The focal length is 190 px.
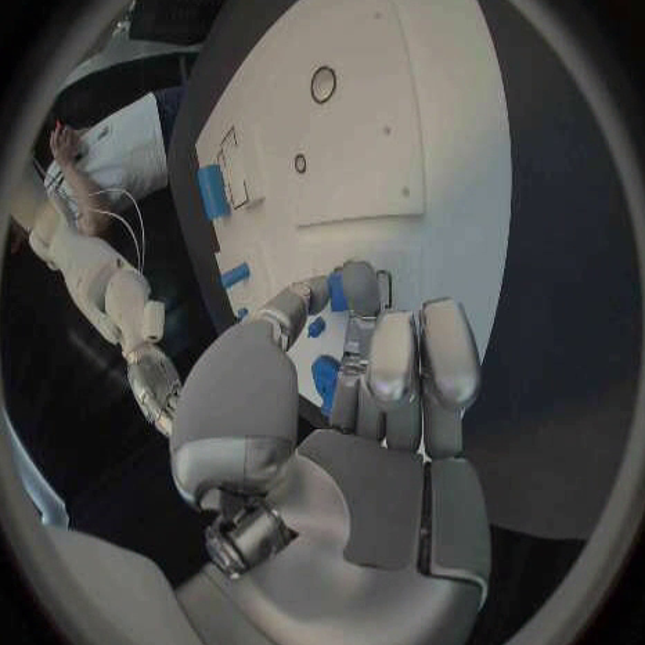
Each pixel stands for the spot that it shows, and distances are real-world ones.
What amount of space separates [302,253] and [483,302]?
0.478 ft

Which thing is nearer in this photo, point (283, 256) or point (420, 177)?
point (420, 177)

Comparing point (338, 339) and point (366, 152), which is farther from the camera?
point (338, 339)

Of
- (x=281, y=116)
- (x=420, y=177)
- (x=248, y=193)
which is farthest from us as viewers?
(x=248, y=193)

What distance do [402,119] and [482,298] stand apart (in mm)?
93

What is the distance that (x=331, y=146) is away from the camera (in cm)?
10.3

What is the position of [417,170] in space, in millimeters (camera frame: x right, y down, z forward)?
(51, -66, 82)

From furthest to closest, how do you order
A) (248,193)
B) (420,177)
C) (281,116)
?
1. (248,193)
2. (281,116)
3. (420,177)

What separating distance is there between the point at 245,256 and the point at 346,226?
0.486 ft

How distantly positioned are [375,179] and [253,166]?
12.6cm

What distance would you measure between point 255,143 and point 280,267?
10.7 centimetres

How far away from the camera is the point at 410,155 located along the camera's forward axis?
80mm

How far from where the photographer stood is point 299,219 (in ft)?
0.482

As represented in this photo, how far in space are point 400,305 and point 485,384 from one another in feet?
0.277

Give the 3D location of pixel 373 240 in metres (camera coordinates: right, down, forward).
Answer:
(0.034, -0.045, 0.120)

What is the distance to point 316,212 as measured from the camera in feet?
0.439

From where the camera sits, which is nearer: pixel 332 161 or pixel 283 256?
pixel 332 161

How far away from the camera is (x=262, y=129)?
5.11 inches

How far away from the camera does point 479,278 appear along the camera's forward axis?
0.085 meters

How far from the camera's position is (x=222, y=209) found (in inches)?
8.26

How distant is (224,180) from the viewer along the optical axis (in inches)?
7.44

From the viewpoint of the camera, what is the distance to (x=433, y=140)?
0.070 meters

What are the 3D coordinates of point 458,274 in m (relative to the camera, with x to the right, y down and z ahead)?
(0.081, -0.023, 0.093)
